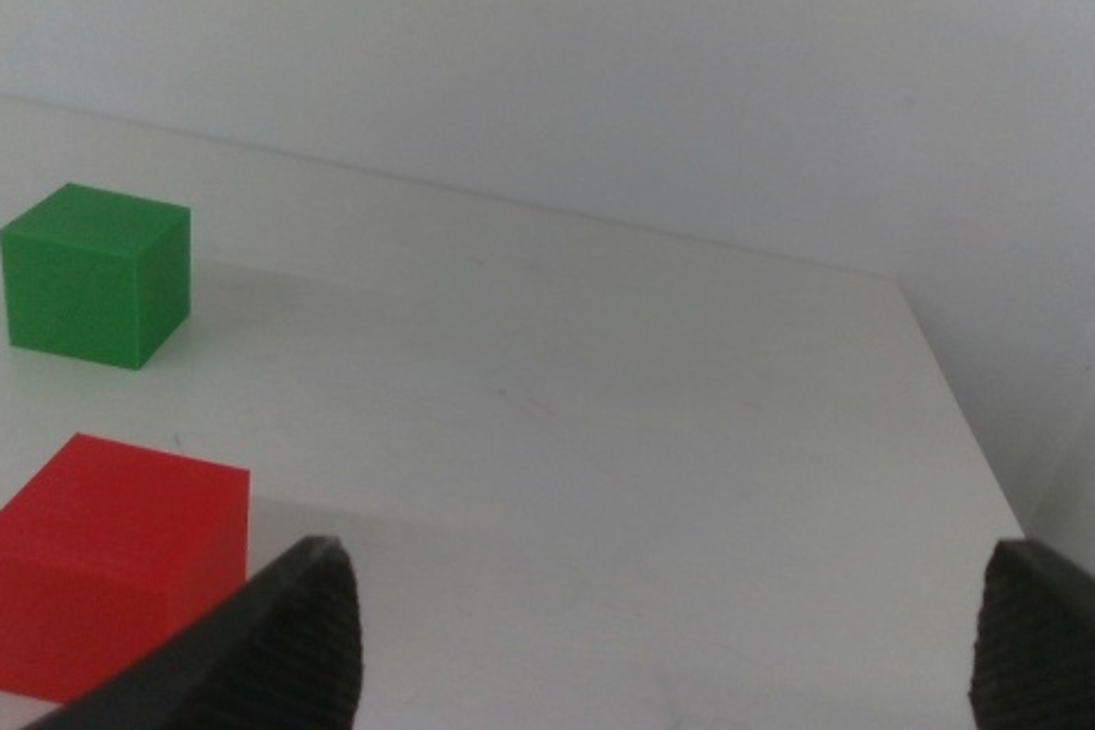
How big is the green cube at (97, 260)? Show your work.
True span: about 7.0 cm
Edges: (78, 357), (111, 192)
Apparent span = sqrt((111 - 78)^2 + (357 - 192)^2) = 168 px
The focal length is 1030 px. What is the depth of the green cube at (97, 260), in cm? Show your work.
Depth = focal length * true span / apparent span = 1030 * 7.0 / 168 = 42.9 cm
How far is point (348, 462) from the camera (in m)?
0.386
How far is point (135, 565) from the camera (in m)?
0.262
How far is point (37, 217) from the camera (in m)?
0.405
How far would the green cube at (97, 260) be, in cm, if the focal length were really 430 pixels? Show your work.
Depth = focal length * true span / apparent span = 430 * 7.0 / 168 = 17.9 cm
